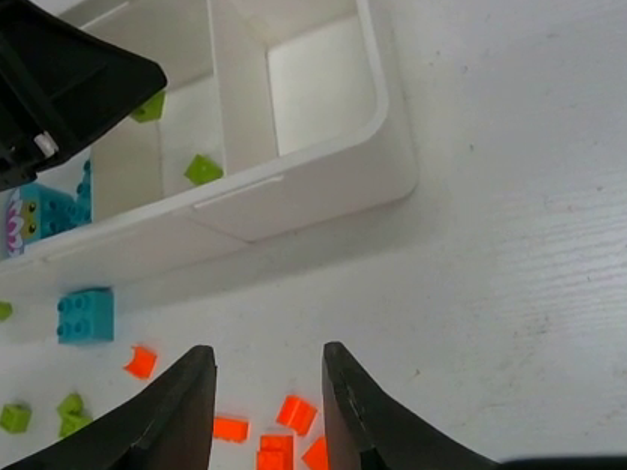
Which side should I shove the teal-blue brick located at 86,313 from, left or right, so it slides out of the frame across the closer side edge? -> right
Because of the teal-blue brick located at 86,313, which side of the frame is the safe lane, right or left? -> right
